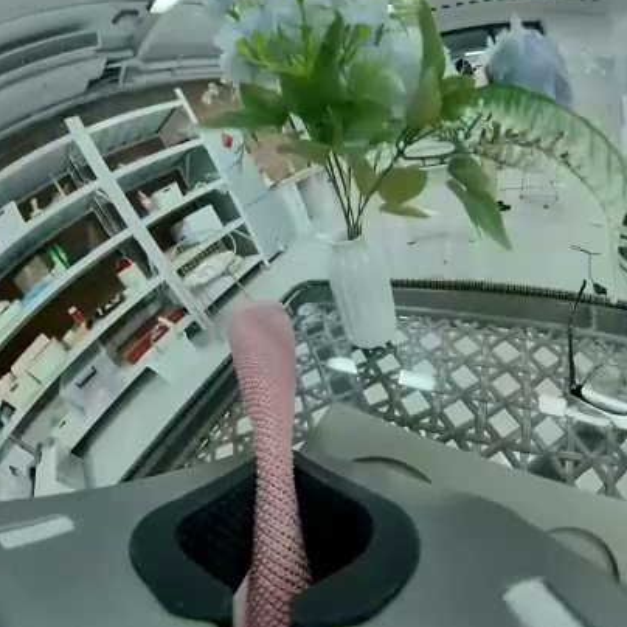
The white vase measures 2 inches across.
The depth at the white vase is 8 inches.
